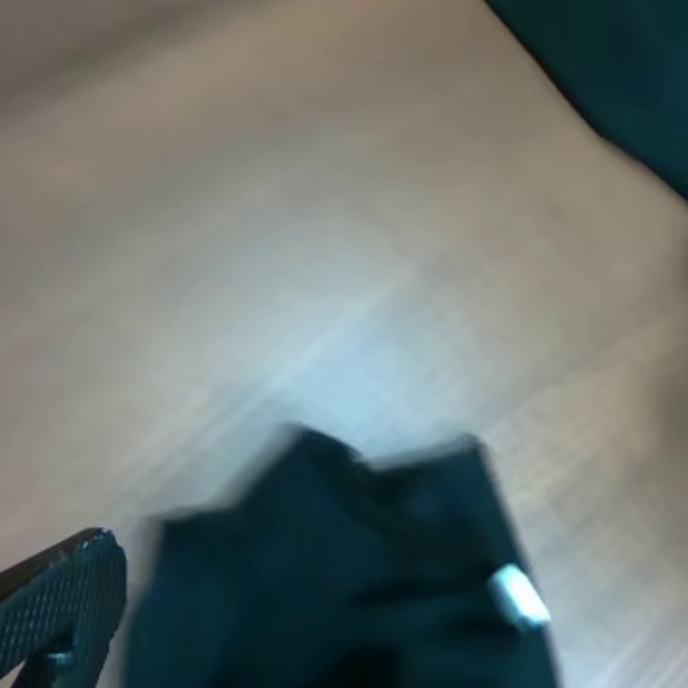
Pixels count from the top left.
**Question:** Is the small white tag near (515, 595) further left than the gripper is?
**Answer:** No.

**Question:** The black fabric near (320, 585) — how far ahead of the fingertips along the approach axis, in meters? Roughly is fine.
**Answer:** Around 0.18 m.

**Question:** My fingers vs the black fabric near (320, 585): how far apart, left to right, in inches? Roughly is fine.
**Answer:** 2 in to the left.

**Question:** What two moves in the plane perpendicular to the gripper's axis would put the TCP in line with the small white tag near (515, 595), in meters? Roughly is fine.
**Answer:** 0.05 m to the right, then 0.21 m down.

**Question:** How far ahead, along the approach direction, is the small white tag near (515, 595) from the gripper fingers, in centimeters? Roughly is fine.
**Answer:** Around 18 cm.

